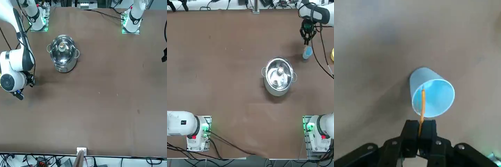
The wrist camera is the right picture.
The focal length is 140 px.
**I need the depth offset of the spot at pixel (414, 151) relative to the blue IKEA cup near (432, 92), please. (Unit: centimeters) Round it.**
-18

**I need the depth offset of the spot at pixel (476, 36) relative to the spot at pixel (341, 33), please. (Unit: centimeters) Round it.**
7

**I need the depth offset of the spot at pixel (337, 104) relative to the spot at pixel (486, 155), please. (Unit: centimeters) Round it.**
-23

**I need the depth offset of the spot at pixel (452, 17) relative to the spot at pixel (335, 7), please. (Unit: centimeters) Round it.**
5

